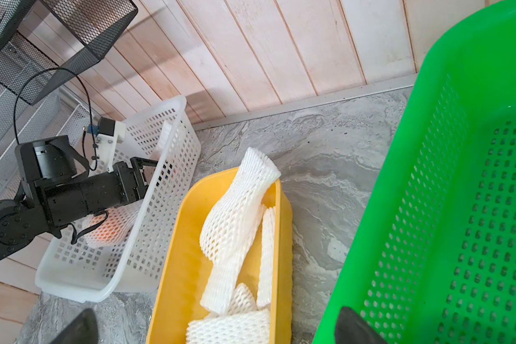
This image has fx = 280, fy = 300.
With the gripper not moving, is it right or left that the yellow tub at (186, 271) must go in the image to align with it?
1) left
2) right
2
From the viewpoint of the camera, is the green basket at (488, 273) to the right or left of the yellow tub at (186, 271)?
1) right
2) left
1
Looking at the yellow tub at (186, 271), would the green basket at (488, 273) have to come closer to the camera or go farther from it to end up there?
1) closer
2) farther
2
